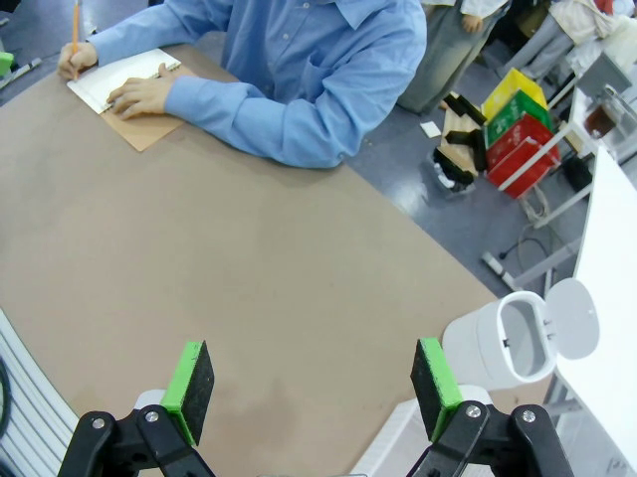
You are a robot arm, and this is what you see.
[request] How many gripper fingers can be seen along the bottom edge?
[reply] Two
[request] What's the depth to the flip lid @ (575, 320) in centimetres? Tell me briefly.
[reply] Relative to the camera, the flip lid @ (575, 320) sits at a depth of 40.6 centimetres.
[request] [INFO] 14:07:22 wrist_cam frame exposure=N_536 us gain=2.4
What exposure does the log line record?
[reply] N_536 us
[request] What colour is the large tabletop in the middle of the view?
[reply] Brown or tan
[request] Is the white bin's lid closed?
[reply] No, the lid is flipped open.
